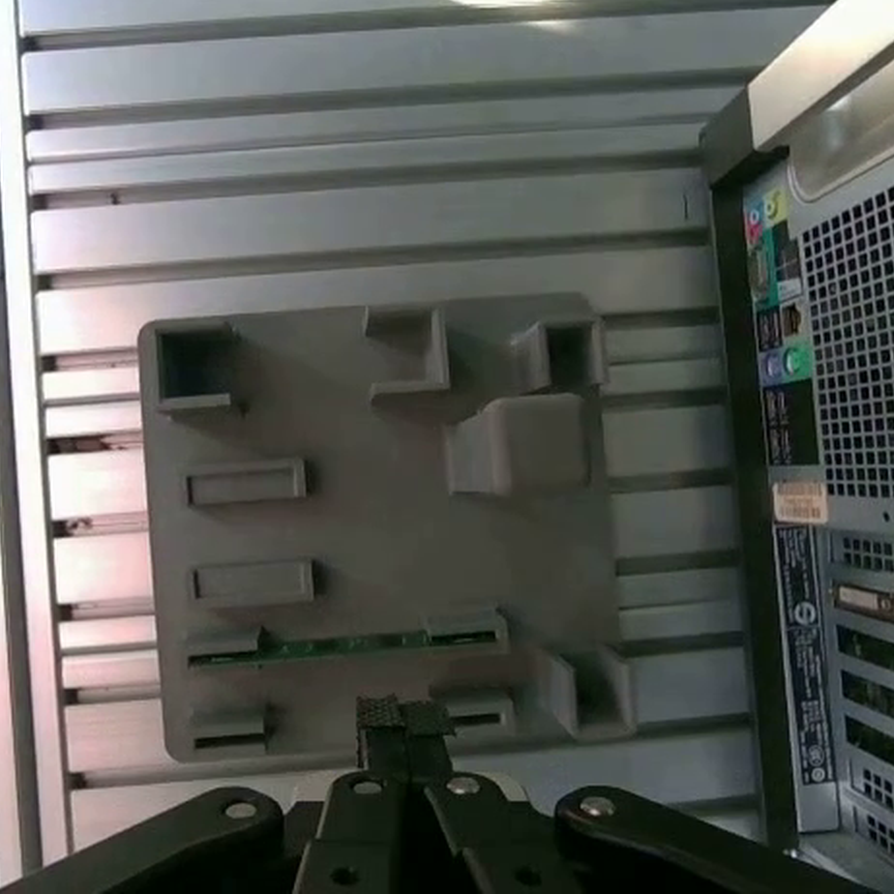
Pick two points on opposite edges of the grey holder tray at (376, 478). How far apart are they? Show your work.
Real span ≈ 21.5 cm
Edge pixels: (152, 543), (607, 513)
Span in the image = √((607 − 152)² + (543 − 513)²) = 456 px
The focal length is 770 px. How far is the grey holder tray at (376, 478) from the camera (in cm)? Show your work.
Distance from the camera = focal length × real span ÷ span in the image = 770 × 21.5 ÷ 456 = 36.3 cm
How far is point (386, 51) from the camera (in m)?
0.375
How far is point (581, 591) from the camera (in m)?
0.362
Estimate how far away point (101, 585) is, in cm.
36.3
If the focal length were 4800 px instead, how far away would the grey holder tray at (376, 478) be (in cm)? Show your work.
Distance from the camera = focal length × real span ÷ span in the image = 4800 × 21.5 ÷ 456 = 226.3 cm
